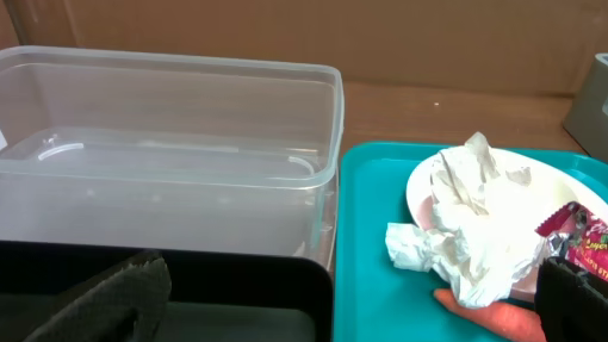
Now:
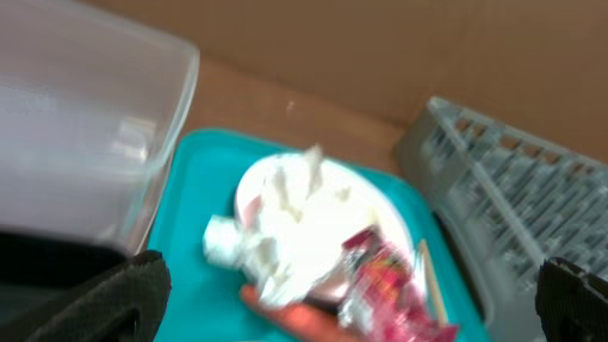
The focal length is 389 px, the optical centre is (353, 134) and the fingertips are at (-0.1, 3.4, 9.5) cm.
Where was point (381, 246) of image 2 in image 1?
[588, 225]
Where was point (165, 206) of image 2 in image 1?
[342, 224]
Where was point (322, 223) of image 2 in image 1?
[509, 212]
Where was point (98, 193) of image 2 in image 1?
[283, 215]
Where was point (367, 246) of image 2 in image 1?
[570, 228]
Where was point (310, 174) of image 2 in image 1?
[479, 163]
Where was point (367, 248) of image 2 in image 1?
[570, 231]
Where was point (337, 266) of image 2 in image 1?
[538, 255]
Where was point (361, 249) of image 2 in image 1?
[563, 233]
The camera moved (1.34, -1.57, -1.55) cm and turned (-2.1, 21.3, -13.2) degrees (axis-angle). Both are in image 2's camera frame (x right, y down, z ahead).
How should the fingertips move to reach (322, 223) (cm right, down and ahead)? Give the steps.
Match in image 1: (509, 212)
Lens distortion: small
Corrected for the turn = (509, 212) rotated by (2.1, -21.3, 13.2) degrees = (339, 208)
Shift in x = 339 - 322 = 17 px
Pixels from centre = 339 - 353 = -14 px
Depth = (focal length * move right - pixels from centre * move ahead) / shift = (389 * 1.34 - (-14) * (-1.55)) / 17 = (521.26 - 21.7) / 17 = 499.56 / 17 = 29.4 cm
Right of the camera = (x - centre x) * depth / focal length = (322 - 353) * 29.4 / 389 = -2.3 cm
Down from the camera = (y - centre y) * depth / focal length = (223 - 134) * 29.4 / 389 = 6.7 cm
Offset = (right, down, depth) - fingertips = (-2.3, 6.7, 29.4) - (-0.1, 3.4, 9.5) = (-2.2, 3.3, 19.9) cm
Would closing now pinch that exact spot? no
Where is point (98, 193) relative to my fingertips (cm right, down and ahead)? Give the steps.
Match in image 1: (283, 215)
Lens distortion: small
Corrected for the turn = (283, 215) rotated by (2.1, -21.3, 13.2) degrees = (98, 173)
Shift in y = 173 - 193 = -20 px
Pixels from centre = 173 - 134 = 39 px
Depth = (focal length * move down - pixels from centre * move ahead) / shift = (389 * (-1.57) - 39 * (-1.55)) / (-20) = (-610.73 - (-60.45)) / (-20) = -550.28 / (-20) = 27.5 cm
Right of the camera ≈ -18.3 cm
Down from the camera ≈ 4.2 cm
Offset = (right, down, depth) - fingertips = (-18.3, 4.2, 27.5) - (-0.1, 3.4, 9.5) = (-18.2, 0.8, 18.0) cm
Would closing now pinch that exact spot? no
